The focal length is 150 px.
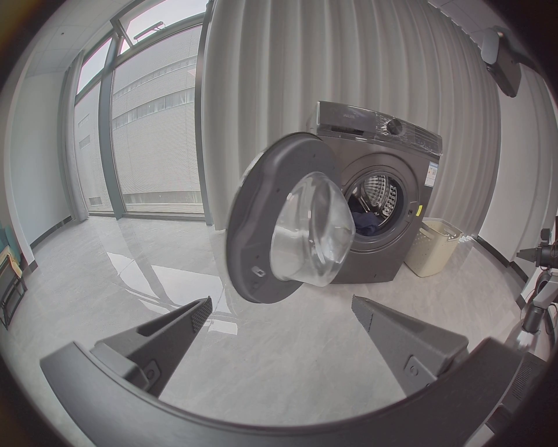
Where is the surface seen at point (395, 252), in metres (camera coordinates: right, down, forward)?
(0.600, 0.153, 0.647)

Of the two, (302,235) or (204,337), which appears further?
(204,337)

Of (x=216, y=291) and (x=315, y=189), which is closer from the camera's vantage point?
(x=315, y=189)

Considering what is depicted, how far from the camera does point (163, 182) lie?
1295mm

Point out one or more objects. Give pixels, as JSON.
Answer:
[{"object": "machine", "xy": [384, 192]}, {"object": "tall window", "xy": [151, 127]}]

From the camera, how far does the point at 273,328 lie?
1.800 ft

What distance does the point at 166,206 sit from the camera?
144.7 centimetres

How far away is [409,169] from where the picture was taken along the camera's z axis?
1.544ft

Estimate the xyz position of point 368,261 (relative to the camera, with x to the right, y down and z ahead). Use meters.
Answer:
(0.456, 0.197, 0.681)

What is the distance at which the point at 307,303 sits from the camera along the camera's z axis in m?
0.667

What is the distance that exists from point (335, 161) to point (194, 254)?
1015 millimetres

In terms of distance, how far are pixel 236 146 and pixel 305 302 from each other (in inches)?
40.36

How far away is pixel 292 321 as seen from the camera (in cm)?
58.4

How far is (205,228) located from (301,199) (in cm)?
124.3

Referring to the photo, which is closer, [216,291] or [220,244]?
[216,291]

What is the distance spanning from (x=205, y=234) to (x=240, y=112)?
38.07 inches

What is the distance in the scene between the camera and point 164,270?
78.7 centimetres

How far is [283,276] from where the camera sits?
1.076 ft
